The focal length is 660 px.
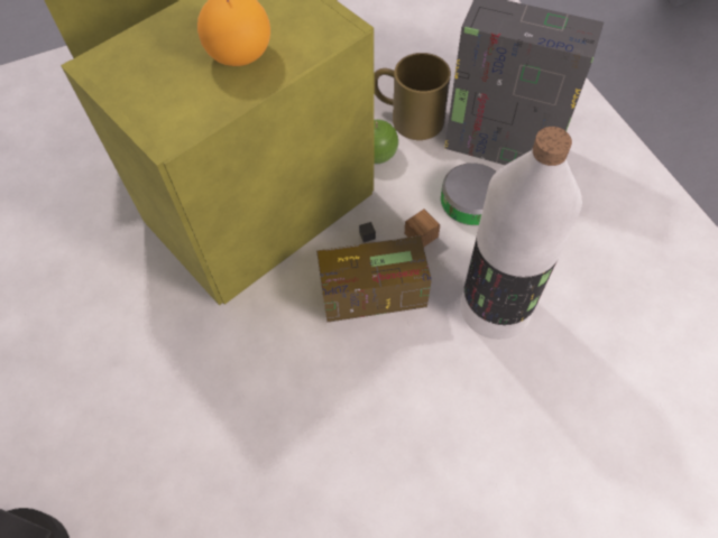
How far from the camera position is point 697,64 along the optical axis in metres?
2.325

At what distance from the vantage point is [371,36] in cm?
68.5

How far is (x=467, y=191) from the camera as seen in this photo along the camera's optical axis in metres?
0.876

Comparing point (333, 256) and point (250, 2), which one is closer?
point (250, 2)

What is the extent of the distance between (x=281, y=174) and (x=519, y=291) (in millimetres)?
289

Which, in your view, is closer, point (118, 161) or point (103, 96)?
point (103, 96)

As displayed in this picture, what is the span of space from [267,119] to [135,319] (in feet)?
1.091

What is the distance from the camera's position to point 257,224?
0.768 m

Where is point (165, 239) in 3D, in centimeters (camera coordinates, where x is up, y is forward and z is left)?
(3.8, 84.5, 24.6)

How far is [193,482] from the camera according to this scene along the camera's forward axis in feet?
2.389

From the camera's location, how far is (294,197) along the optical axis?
0.786 metres

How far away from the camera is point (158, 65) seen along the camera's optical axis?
2.171 ft

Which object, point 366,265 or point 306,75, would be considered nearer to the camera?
point 306,75

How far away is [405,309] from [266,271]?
0.610 ft

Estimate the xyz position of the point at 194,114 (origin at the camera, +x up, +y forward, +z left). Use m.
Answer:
(0.146, 0.628, 0.155)

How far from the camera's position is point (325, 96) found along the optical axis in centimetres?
69.8

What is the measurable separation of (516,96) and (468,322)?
0.287m
